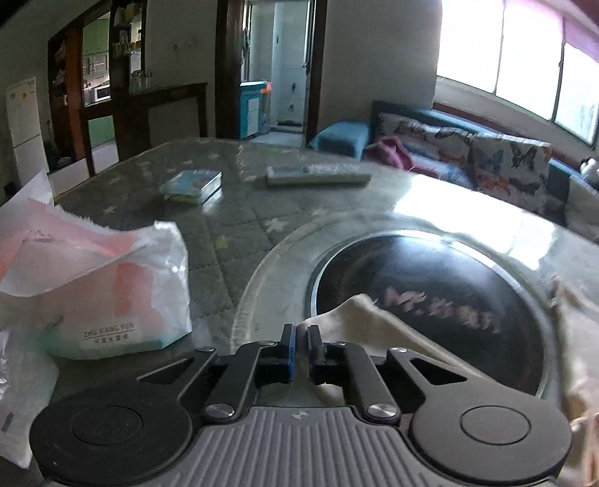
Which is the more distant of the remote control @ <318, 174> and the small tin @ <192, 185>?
The remote control.

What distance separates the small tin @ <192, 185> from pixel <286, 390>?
11.3 inches.

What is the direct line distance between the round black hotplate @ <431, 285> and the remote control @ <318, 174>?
9.1 inches.

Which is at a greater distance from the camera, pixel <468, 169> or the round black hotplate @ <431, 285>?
Pixel <468, 169>.

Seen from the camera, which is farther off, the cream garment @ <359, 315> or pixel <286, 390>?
The cream garment @ <359, 315>.

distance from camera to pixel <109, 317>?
5.7 inches.

